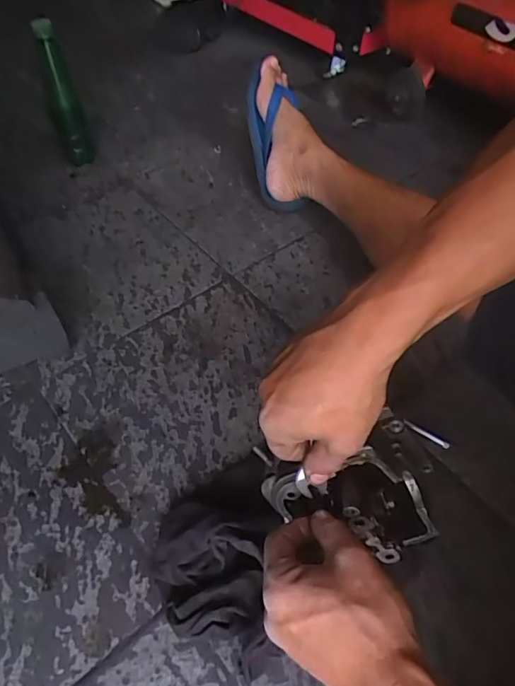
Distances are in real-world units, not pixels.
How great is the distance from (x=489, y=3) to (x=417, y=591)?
843 millimetres

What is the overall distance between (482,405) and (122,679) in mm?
462

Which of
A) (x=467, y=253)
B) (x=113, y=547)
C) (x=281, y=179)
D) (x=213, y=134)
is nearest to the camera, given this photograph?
(x=467, y=253)

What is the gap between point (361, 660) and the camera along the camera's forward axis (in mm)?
267

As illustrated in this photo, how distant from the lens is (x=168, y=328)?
2.115 ft

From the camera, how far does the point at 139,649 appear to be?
1.385 feet

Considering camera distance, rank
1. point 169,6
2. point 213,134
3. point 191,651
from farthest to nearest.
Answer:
point 169,6
point 213,134
point 191,651

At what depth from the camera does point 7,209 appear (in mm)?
755

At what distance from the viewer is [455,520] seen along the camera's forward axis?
0.494m

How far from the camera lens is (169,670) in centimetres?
41.4

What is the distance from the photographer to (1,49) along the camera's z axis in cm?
107.8

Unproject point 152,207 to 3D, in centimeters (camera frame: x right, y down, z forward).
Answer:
(-17.4, -22.4, 80.0)

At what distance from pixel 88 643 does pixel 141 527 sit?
0.104 metres

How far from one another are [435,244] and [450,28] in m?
0.749

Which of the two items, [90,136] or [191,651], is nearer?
[191,651]

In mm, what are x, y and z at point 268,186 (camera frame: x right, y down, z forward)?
(18, -255, 787)

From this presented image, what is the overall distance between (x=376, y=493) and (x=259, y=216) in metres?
0.518

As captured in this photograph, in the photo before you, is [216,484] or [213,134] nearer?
[216,484]

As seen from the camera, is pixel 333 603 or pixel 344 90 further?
pixel 344 90

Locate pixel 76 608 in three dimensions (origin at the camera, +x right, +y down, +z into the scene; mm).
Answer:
(-165, 242, 440)

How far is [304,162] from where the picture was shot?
0.744m

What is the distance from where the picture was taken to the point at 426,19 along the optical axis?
32.06 inches

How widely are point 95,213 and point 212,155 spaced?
0.253 m
